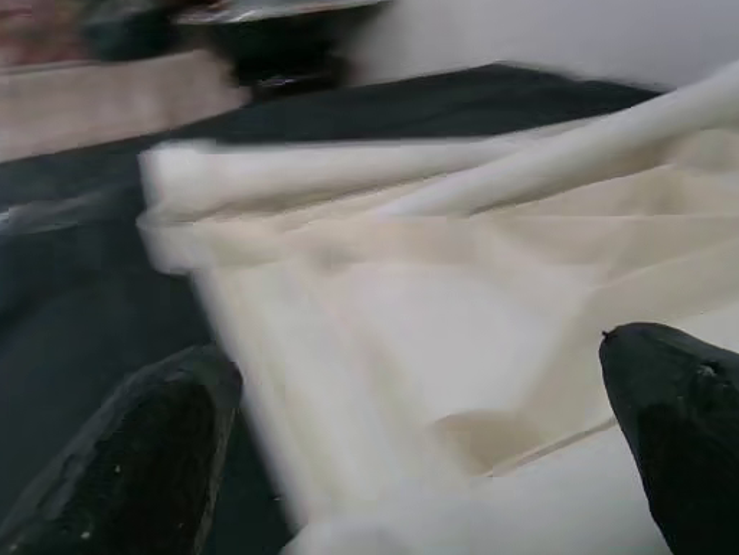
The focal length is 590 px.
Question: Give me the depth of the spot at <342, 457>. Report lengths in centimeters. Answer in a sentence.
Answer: From the lens, the spot at <342, 457> is about 22.2 cm away.

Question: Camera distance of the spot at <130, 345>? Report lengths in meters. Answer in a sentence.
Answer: From the viewpoint of this photo, the spot at <130, 345> is 0.345 m away.

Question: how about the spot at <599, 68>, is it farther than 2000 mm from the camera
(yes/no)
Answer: no

